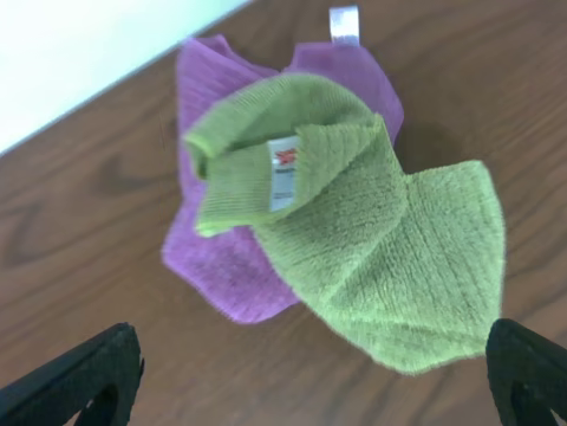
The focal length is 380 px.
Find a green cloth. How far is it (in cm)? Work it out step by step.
Location: (382, 244)
Endpoints: (213, 106), (498, 312)
Span in the image = √((498 − 213)² + (312 − 106)²) = 352 px
True span ≈ 17.8 cm
Distance = focal length × true span ÷ span in the image = 380 × 17.8 ÷ 352 = 19.2 cm
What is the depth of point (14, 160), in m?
0.33
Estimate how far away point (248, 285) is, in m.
0.23
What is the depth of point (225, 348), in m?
0.26
